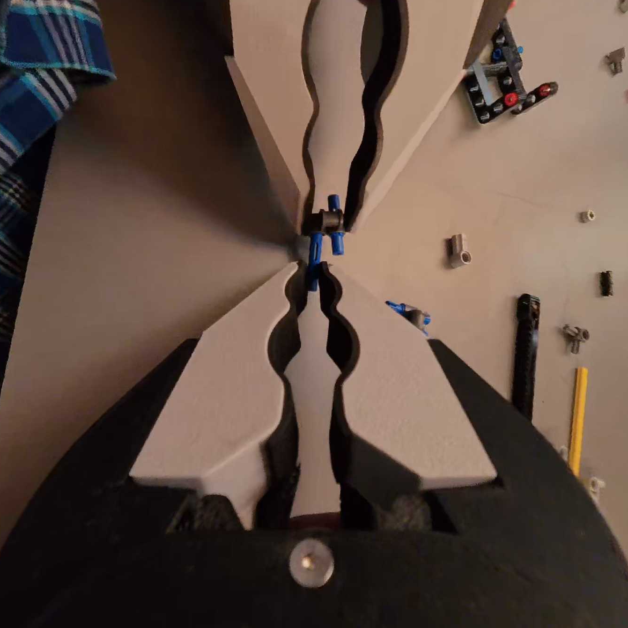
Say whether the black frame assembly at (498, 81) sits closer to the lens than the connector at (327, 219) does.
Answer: no
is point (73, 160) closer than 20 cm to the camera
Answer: yes
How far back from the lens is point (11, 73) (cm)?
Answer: 7.3 cm, roughly.
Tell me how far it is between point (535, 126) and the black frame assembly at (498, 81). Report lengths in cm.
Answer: Close to 3.7 cm.
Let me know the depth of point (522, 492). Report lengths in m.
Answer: I'd say 0.063 m.
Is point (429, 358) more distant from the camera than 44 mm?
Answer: yes
